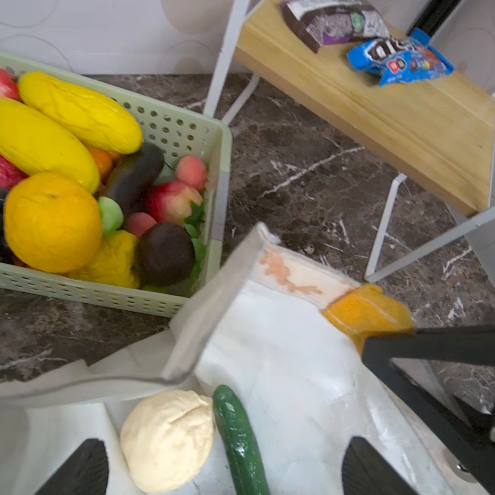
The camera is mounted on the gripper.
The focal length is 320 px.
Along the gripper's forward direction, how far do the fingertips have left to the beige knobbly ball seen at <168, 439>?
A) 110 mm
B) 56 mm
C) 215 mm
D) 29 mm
A
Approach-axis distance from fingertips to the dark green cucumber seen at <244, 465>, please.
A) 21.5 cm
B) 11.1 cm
B
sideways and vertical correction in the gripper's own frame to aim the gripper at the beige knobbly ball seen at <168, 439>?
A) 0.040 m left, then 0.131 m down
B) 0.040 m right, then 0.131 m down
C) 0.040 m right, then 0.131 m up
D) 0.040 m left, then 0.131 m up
A
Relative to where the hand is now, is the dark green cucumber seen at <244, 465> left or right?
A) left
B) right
B
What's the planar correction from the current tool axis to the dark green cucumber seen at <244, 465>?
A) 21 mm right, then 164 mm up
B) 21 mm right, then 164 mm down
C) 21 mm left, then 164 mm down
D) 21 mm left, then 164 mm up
B
